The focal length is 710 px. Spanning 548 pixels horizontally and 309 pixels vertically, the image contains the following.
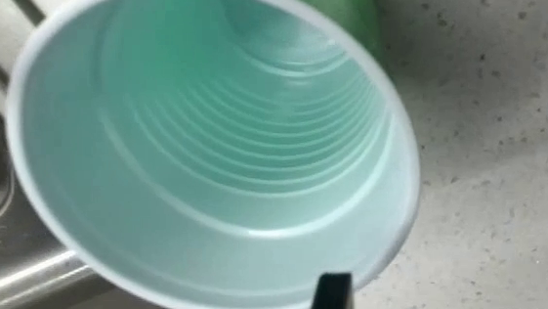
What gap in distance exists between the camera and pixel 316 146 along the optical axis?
236 millimetres

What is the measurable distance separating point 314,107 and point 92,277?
29.3 centimetres

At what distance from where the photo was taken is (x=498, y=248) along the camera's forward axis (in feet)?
1.024

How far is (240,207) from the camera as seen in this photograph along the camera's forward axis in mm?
219

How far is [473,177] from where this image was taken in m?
0.294

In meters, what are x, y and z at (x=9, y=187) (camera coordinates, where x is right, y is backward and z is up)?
(-0.174, -0.522, -0.024)

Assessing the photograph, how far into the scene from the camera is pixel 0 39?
0.973 feet

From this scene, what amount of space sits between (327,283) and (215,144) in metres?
0.096

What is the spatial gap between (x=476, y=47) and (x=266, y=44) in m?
0.079

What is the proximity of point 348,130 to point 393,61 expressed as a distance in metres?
0.055

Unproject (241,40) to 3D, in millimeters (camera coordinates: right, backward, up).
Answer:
(-11, -275, 42)

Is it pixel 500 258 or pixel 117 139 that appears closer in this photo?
pixel 117 139

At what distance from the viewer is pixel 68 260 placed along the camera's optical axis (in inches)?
19.82

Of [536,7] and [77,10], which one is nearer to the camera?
[77,10]

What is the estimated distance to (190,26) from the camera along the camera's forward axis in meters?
0.245

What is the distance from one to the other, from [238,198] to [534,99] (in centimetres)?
12.7

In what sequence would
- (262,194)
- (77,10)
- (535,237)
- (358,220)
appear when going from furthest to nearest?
(535,237) → (262,194) → (358,220) → (77,10)

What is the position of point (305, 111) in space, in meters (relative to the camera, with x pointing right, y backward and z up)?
(0.011, -0.255, 0.015)

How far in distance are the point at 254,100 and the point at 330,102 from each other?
0.027 metres

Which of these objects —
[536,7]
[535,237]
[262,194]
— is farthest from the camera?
[535,237]

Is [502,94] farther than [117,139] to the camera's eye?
Yes

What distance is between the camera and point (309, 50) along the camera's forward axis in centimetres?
27.5

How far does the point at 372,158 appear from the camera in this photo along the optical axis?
0.202 metres
